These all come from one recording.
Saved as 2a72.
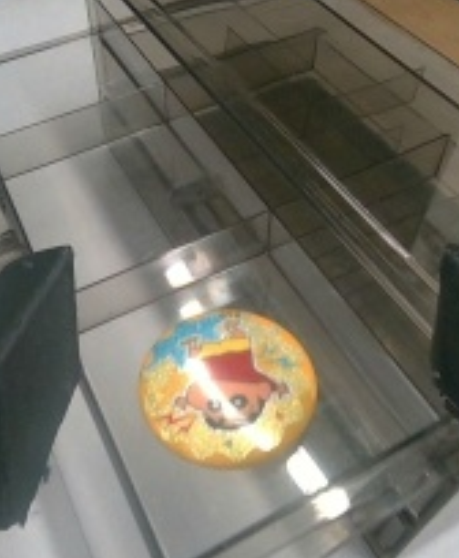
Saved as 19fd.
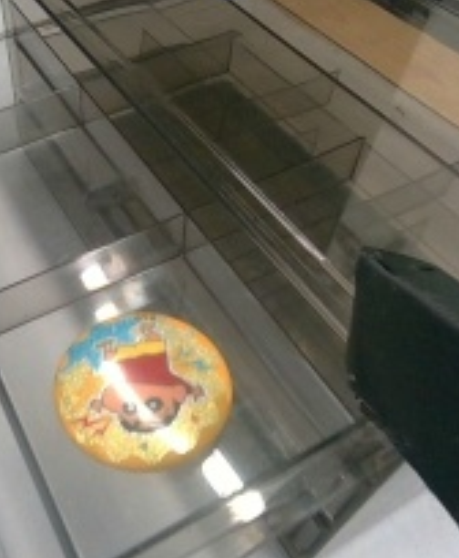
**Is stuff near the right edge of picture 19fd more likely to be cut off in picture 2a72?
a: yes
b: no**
a: yes

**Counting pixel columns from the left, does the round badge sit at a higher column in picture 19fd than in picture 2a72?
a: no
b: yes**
a: no

